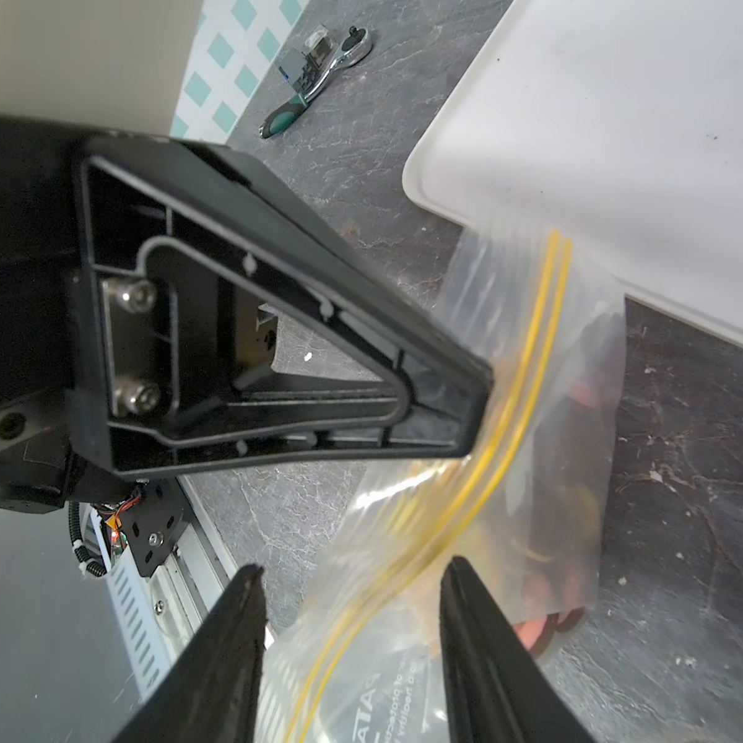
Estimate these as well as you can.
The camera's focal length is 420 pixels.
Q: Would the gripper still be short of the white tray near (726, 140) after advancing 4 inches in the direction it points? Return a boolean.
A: true
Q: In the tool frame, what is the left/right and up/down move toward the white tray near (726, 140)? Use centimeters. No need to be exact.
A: Go 20 centimeters to the right and 9 centimeters up.
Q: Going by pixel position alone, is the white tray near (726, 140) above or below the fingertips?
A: In the image, the white tray near (726, 140) is above the fingertips.
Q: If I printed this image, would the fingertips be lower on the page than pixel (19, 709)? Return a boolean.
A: False.
